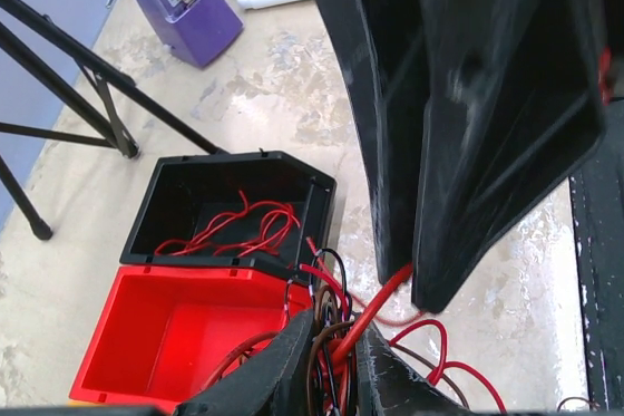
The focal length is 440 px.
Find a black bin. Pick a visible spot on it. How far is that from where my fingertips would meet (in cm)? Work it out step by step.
Where the fingertips would meet: at (334, 324), depth ≈ 14.8 cm
Black bin: at (191, 187), depth ≈ 47.4 cm
Ahead = object depth - fingertip depth = 47.4 - 14.8 = 32.6 cm
Right of the fingertips ≈ -17.5 cm
Down from the fingertips ≈ -9.5 cm
Distance = sqrt(ahead^2 + right^2 + down^2) = sqrt(32.6^2 + (-17.5)^2 + (-9.5)^2) = 38.2 cm
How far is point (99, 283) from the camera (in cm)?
49.7
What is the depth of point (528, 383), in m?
0.346
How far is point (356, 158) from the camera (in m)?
0.482
